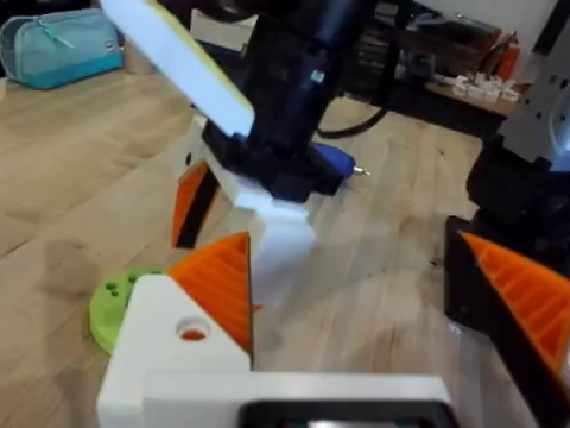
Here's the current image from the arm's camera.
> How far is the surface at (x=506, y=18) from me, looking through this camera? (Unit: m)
Approximately 2.458 m
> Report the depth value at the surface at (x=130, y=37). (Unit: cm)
Approximately 18.9 cm
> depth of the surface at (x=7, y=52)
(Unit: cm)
Approximately 62.1 cm
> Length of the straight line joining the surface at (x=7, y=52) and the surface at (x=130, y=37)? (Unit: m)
Approximately 0.579 m
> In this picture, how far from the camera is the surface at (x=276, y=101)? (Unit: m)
Approximately 0.235 m
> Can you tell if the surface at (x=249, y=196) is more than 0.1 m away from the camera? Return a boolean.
True
